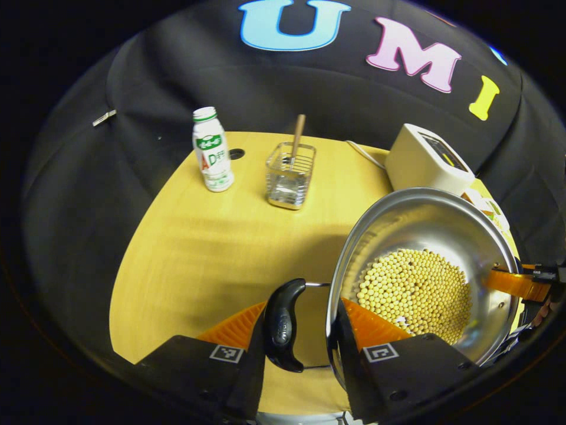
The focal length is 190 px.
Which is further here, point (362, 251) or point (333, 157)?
point (333, 157)

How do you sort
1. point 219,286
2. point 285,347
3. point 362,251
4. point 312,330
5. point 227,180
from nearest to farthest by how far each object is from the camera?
1. point 285,347
2. point 362,251
3. point 312,330
4. point 219,286
5. point 227,180

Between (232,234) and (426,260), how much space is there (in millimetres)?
307

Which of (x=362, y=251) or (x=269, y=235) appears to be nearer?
(x=362, y=251)

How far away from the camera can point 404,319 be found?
0.463 ft

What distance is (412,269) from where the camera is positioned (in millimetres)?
182

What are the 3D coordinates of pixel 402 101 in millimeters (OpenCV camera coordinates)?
(416, -466, 467)

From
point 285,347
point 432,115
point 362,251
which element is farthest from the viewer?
point 432,115

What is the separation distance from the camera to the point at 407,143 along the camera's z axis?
1.126 ft

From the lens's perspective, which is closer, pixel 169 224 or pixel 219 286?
pixel 219 286

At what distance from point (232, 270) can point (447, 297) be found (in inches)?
12.40

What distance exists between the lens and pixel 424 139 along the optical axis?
296mm

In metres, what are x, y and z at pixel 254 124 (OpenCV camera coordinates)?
(-0.110, -0.356, 0.608)

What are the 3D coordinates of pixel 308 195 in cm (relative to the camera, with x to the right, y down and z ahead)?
(5.5, -4.2, 39.9)

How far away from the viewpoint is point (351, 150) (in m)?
0.530

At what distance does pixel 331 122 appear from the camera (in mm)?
590

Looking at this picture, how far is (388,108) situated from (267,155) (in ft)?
1.599

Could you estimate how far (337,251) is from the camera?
30.6 cm

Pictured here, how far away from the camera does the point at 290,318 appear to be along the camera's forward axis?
104 mm

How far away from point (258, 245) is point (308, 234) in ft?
0.297

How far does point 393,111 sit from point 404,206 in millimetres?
599

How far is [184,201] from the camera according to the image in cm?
36.5

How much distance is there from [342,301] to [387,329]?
45 millimetres
